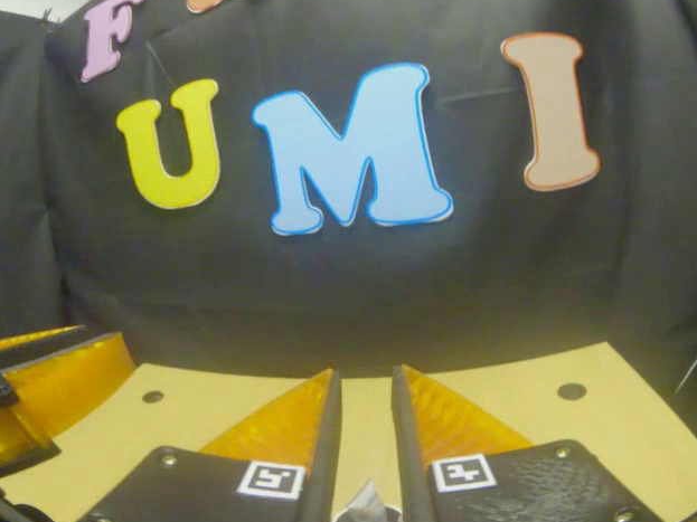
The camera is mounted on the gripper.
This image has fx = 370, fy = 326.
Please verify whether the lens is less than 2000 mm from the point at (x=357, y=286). yes
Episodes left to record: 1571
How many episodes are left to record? 1571 episodes
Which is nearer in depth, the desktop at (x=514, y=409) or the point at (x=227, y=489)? the point at (x=227, y=489)
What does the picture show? It shows a gripper's view of a wooden table and a black backdrop with large coloured letters on it.
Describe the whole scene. A pale wooden table stands in front of a black cloth backdrop decorated with colourful cut-out letters. Two gripper fingers with orange parts and black-and-white markers reach in from the bottom, and another orange and black device sits at the left edge.
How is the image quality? Slightly soft and hazy
